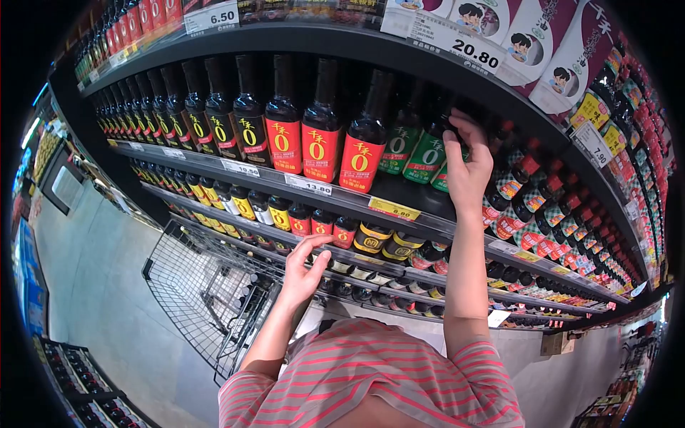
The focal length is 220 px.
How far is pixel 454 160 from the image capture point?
25.5 cm

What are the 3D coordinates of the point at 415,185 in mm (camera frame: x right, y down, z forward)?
(147, -86, 446)

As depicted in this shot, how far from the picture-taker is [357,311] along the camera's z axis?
1.350m

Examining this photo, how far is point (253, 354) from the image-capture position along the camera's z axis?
0.343m

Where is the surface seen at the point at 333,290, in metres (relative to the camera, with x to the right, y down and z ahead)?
(-0.070, 0.359, 1.184)

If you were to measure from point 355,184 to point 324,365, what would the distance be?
0.957 feet

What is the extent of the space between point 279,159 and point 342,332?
1.130 ft

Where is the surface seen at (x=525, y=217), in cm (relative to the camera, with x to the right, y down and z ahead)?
(35.6, -1.7, 32.9)

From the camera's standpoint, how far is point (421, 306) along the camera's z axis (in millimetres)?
1095

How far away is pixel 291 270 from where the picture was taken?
36.0 centimetres

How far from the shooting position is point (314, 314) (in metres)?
1.292

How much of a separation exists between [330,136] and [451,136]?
0.172 meters

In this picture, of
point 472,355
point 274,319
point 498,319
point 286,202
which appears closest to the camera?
point 472,355

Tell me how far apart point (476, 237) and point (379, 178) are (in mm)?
230

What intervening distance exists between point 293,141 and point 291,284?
23.9cm

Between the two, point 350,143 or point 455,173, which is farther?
point 350,143

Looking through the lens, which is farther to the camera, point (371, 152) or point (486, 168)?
point (371, 152)

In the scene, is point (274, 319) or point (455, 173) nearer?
point (455, 173)

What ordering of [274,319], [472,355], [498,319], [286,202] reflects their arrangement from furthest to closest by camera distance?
[498,319]
[286,202]
[274,319]
[472,355]

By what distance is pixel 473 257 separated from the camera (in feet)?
0.974

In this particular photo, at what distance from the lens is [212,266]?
0.961m

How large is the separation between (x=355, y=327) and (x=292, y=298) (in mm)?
148

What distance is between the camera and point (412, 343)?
297mm
